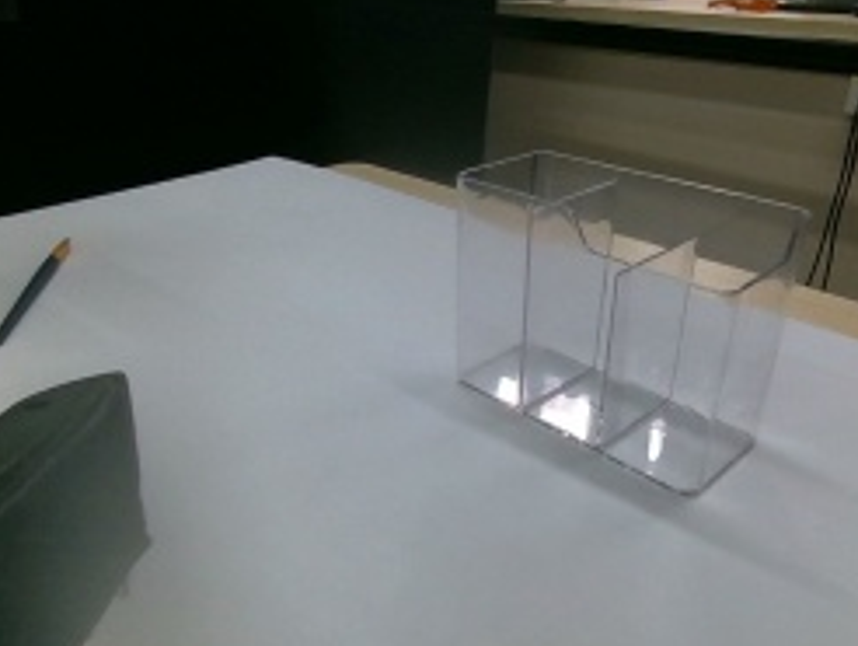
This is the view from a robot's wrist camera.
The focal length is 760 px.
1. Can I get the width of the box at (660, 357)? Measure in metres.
0.130 m
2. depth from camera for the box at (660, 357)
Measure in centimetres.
27.7 cm
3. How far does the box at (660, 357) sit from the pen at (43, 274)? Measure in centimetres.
38.3 cm
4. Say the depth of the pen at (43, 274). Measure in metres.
0.471 m
